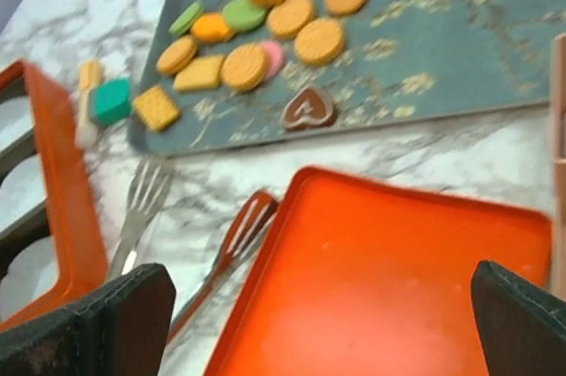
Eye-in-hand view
Is the round orange cookie at (320, 42) to the left or right of the tray at (439, 46) in the image?
Left
in this photo, which way does the tray at (439, 46) have to slide to end up at the teal block at (111, 96): right or left?
Left
Is the round orange cookie at (320, 42) narrower than 6 centimeters or not? True or false?
True
